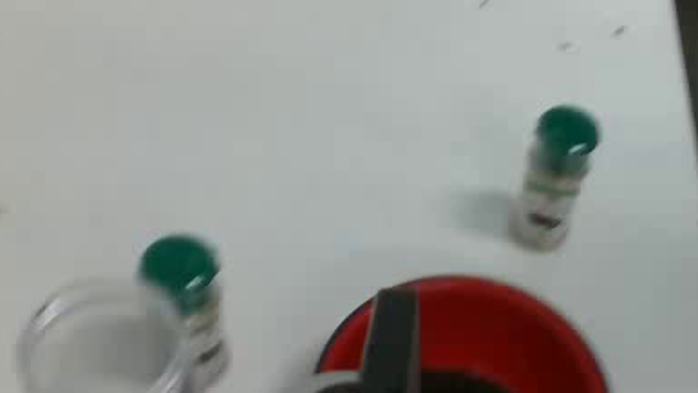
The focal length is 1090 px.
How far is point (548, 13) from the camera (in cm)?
81.9
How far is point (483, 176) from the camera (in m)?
0.718
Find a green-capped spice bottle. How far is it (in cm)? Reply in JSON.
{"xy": [565, 143], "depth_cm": 61.5}
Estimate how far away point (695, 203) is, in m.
0.727
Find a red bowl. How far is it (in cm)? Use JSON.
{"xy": [489, 330], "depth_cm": 61.2}
